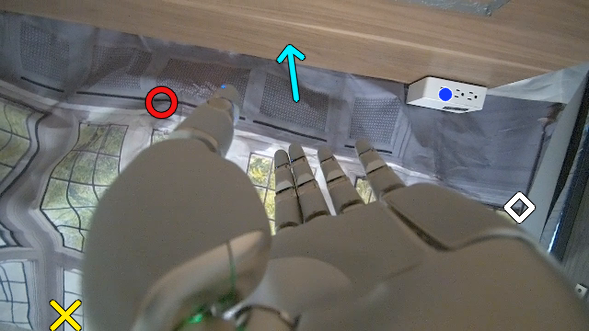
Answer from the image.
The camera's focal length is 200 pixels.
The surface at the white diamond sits 48.8 centimeters from the camera.
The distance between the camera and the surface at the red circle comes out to 47.9 centimeters.
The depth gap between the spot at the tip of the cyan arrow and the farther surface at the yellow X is 15.7 centimeters.
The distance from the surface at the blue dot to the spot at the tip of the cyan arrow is 35.7 centimeters.
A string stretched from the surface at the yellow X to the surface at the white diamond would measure 123.8 centimeters.
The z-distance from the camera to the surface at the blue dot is 45.3 centimeters.
